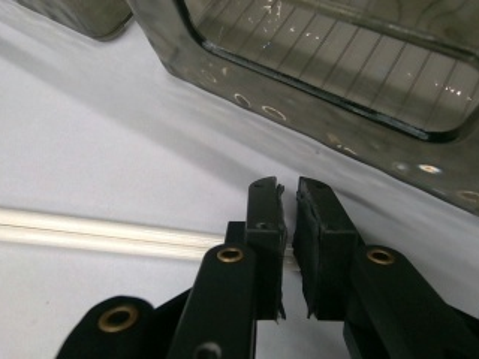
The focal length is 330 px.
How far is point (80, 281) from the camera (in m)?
0.113
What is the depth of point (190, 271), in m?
0.096
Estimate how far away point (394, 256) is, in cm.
6.5
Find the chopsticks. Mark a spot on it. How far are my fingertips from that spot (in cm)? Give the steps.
Where the fingertips would meet: pixel (279, 198), depth ~ 11.2 cm
Chopsticks: pixel (50, 225), depth ~ 12.5 cm
Forward = object depth - fingertip depth = 12.5 - 11.2 = 1.3 cm
Right of the fingertips ~ -8.7 cm
Down from the fingertips ~ 1.1 cm
Straight-line distance = sqrt(forward**2 + right**2 + down**2) = sqrt(1.3**2 + (-8.7)**2 + 1.1**2) = 8.9 cm
